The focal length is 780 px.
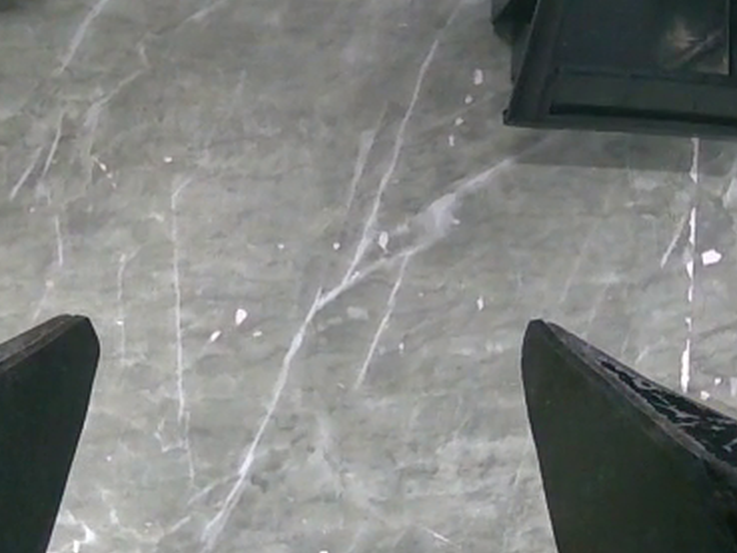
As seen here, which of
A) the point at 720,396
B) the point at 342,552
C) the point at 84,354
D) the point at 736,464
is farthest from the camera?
the point at 720,396

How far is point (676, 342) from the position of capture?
1.128 ft

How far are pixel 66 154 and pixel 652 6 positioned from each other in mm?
263

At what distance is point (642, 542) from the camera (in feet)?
0.340

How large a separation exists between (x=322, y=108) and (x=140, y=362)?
0.426 ft

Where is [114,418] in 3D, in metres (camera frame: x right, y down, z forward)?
(-0.103, 0.057, 0.315)

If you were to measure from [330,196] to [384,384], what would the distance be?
82mm

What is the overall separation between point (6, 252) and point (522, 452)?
0.749ft

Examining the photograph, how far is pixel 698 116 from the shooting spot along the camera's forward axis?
31.4 cm

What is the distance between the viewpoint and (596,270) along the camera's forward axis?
13.43 inches

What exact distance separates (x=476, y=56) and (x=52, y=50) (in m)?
0.181

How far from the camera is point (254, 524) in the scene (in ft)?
1.048

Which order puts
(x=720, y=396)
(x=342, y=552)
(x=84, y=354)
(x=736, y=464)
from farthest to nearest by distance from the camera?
(x=720, y=396) → (x=342, y=552) → (x=84, y=354) → (x=736, y=464)

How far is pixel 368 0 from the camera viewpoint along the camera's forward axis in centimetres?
33.5

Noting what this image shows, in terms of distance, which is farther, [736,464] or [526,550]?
[526,550]

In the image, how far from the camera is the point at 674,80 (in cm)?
30.2

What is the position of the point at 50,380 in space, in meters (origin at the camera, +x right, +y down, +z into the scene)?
(-0.056, 0.018, 0.136)

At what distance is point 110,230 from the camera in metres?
0.318

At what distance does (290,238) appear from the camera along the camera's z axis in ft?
1.070

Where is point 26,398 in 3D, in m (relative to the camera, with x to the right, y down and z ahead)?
(-0.056, 0.020, 0.126)

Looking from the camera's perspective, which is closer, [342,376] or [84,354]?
[84,354]

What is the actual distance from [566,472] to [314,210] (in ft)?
0.689
